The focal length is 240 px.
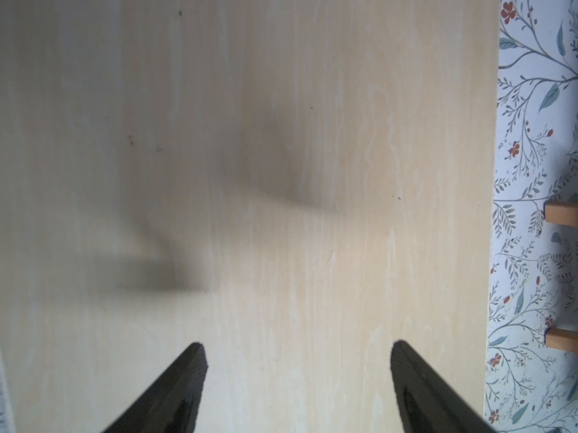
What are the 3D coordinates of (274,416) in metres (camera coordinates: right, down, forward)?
(-0.008, 0.103, 0.134)

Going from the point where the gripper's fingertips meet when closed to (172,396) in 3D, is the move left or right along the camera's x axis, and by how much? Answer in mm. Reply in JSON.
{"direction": "left", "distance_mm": 37}

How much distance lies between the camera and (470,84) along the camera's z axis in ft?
0.511

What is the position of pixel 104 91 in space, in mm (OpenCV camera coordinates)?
(-70, -45, 95)

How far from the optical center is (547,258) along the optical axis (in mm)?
267

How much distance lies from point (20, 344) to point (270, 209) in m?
0.107

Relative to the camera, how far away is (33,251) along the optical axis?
0.093m

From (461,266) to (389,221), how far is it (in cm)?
7.6

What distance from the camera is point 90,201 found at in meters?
0.097

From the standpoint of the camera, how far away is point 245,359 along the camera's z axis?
0.406ft

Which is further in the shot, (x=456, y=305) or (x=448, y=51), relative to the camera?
(x=456, y=305)

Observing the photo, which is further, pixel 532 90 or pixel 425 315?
pixel 532 90

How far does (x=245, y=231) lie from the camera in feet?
0.384

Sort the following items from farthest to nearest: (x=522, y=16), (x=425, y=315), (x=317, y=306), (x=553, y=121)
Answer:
(x=553, y=121) → (x=522, y=16) → (x=425, y=315) → (x=317, y=306)

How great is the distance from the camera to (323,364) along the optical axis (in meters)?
0.142

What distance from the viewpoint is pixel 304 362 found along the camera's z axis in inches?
5.38

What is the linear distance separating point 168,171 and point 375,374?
0.544 feet

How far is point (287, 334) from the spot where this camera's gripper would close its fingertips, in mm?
37

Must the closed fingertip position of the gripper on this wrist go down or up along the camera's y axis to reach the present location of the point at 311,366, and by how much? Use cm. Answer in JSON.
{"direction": "down", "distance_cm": 3.0}

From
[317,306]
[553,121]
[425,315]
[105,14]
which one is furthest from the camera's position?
[553,121]

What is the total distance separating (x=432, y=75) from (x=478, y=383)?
230mm

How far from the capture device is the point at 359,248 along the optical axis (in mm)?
142

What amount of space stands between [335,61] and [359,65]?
0.015m

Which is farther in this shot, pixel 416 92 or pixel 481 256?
pixel 481 256

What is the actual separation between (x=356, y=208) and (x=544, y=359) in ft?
1.230

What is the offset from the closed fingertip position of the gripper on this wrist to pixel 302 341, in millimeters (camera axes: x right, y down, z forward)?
(5, 14, 40)

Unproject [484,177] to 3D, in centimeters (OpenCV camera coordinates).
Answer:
(14.0, -2.6, 16.9)
